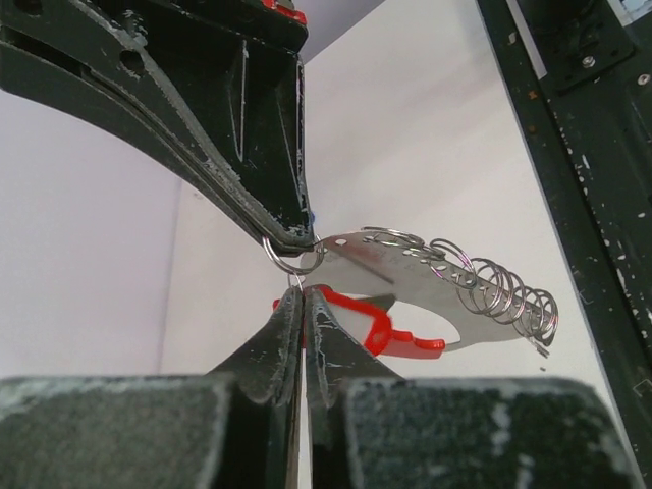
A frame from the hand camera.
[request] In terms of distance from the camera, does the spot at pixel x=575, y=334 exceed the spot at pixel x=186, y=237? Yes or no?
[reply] no
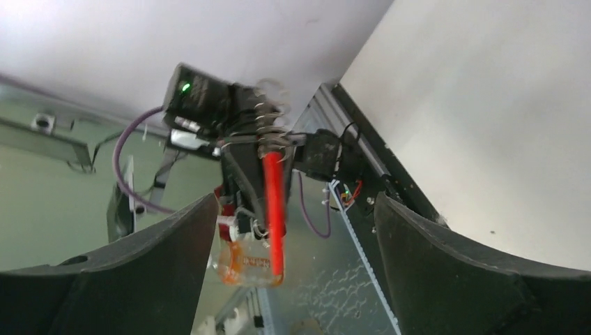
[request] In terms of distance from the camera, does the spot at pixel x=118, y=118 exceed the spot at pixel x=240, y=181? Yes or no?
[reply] yes
